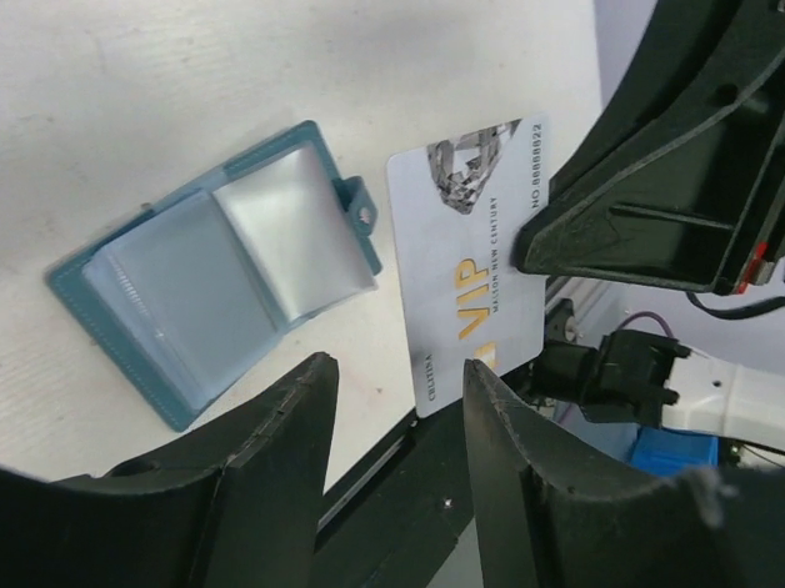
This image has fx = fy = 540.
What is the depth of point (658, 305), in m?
0.800
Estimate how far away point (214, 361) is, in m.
0.289
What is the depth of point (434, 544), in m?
0.485
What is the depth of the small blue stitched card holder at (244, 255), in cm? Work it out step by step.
Real size ≈ 15.0 cm
Opposite edges: (110, 355), (344, 180)
Size in the image = √((344 − 110)² + (355 − 180)²) = 292 px
Depth = focal length × real size ÷ size in the image = 540 × 15.0 ÷ 292 = 27.7 cm
